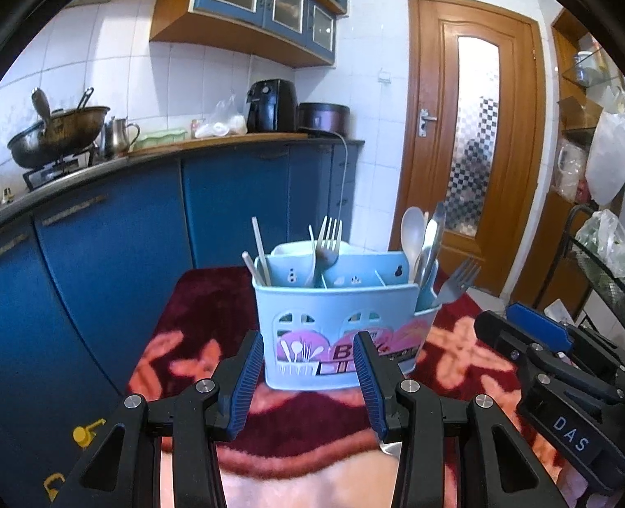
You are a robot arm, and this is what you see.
What is the depth value of the point at x=173, y=106 (cm)? Roughly is fine.
87
Which one's nearer, the light blue utensil caddy at x=340, y=319 or the wooden door at x=472, y=154?
light blue utensil caddy
The dark red patterned cloth at x=200, y=302 — depth (cm)? Roughly is fine.
39
Looking at this photo, what's the depth of the point at x=368, y=227 (cm)? Roughly is fine.
173
Is it the point at x=210, y=226 or the point at x=396, y=434 that's farther from the camera?
point at x=210, y=226
Which has the larger distance to the camera, the point at x=369, y=156 or the point at x=395, y=394?
point at x=369, y=156
